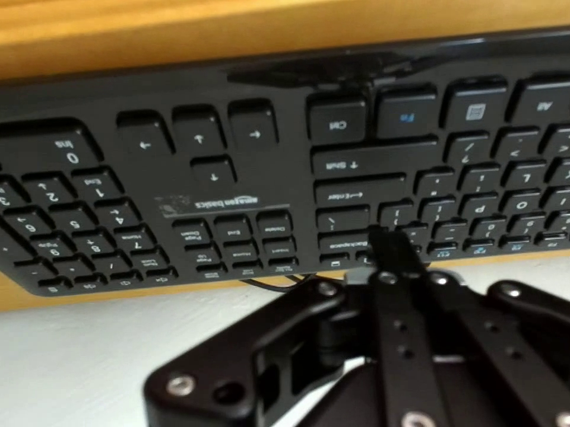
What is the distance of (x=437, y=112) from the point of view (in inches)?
5.86

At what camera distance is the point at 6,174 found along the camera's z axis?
169 millimetres

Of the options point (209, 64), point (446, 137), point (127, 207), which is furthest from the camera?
point (127, 207)

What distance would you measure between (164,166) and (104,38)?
0.047m

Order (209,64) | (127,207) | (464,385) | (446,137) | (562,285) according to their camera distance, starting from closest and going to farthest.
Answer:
1. (464,385)
2. (209,64)
3. (446,137)
4. (127,207)
5. (562,285)

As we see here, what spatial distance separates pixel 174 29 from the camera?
138 millimetres

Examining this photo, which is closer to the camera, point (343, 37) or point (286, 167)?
point (343, 37)

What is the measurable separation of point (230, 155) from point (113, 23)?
0.183 ft

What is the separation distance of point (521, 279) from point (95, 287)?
0.294 meters

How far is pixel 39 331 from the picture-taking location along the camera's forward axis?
1.157 feet

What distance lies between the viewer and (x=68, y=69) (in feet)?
0.487

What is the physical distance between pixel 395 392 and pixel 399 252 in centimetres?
7.5

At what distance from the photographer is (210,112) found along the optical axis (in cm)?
14.7

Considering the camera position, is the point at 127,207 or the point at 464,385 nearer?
the point at 464,385

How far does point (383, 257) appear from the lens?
142mm

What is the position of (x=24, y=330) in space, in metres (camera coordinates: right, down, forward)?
(-0.205, 0.092, 0.354)

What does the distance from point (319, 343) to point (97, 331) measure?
0.281m

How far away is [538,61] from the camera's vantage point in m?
0.138

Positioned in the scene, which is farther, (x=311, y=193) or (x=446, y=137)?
(x=311, y=193)

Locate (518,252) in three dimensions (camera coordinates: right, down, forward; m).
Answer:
(0.129, 0.022, 0.235)

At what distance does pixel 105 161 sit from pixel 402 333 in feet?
0.409

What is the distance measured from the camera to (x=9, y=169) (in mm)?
167

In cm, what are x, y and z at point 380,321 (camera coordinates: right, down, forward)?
(2.2, 2.5, 9.8)
